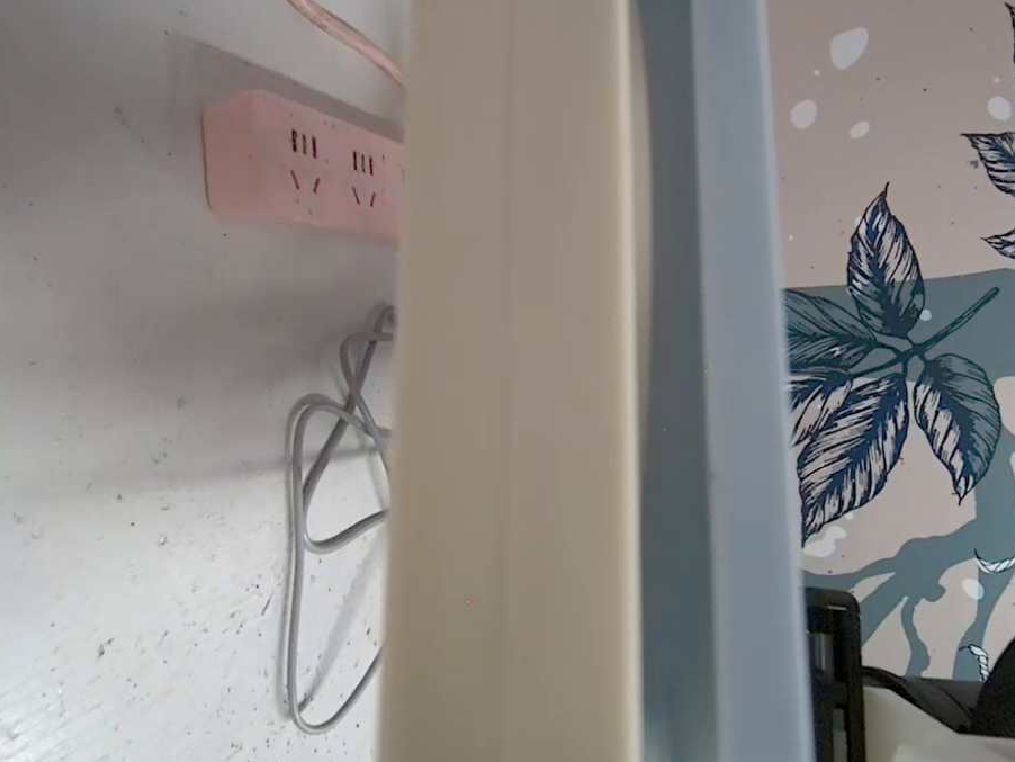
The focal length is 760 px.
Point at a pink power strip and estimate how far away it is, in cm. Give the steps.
Pixel: (297, 166)
Edge pixels: (294, 224), (310, 108)
Size in pixels = √((310 - 294)² + (224 - 108)²) = 117 px
True size ≈ 4.6 cm
Distance from the camera = focal length · true size / size in pixels = 760 · 4.6 / 117 = 29.9 cm
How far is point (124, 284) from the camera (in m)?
0.264
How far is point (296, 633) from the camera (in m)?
0.354
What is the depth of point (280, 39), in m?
0.336
